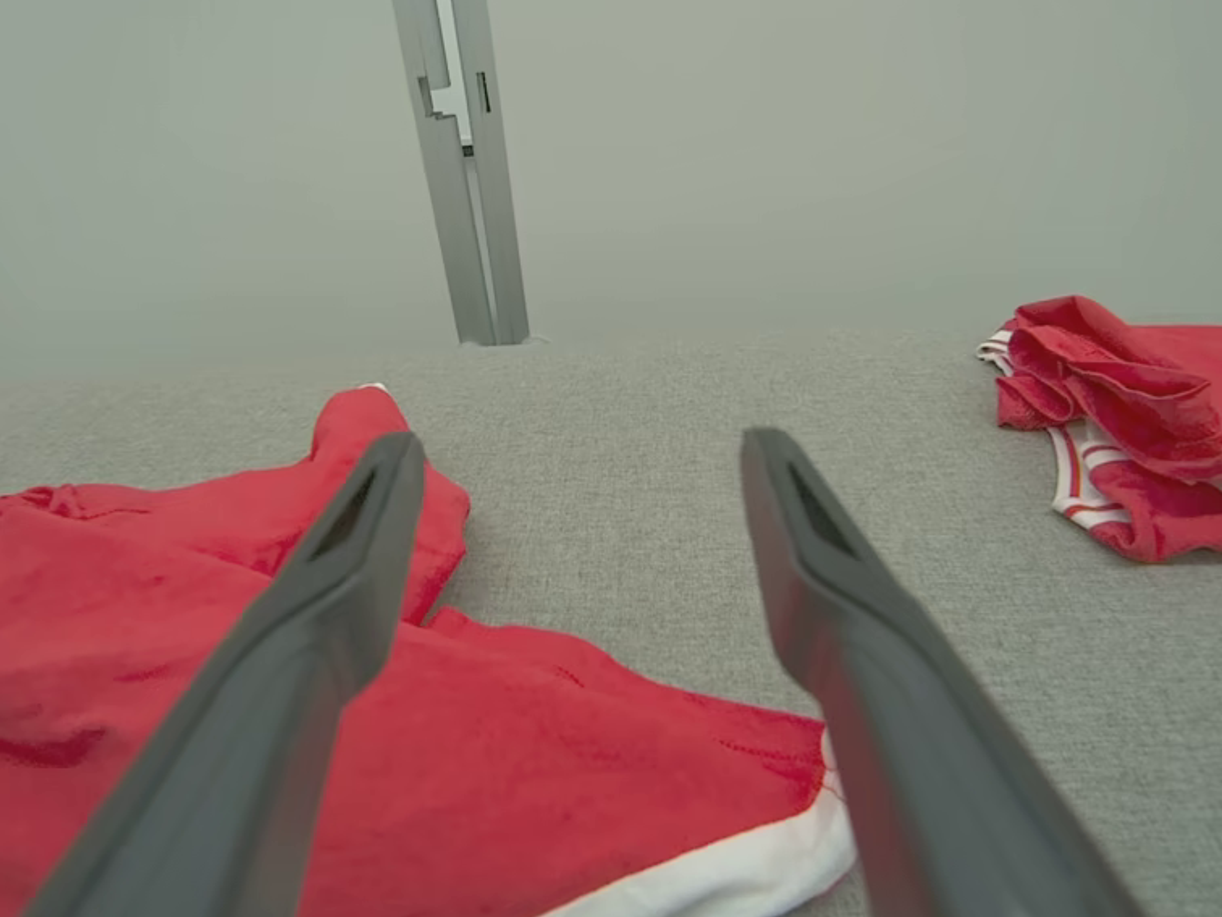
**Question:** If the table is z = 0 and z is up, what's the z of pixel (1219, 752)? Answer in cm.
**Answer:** 0.0 cm

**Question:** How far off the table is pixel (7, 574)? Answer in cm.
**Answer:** 7.3 cm

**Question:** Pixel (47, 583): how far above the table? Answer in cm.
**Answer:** 7.0 cm

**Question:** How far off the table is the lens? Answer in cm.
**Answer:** 21.1 cm

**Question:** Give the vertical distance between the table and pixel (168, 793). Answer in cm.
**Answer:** 15.8 cm

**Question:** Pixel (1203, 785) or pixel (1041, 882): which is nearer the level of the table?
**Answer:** Pixel (1203, 785)

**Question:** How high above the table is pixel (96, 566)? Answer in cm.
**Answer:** 7.0 cm

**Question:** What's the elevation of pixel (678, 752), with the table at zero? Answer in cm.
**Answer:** 2.7 cm

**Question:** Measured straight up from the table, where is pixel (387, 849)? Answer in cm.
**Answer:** 3.6 cm

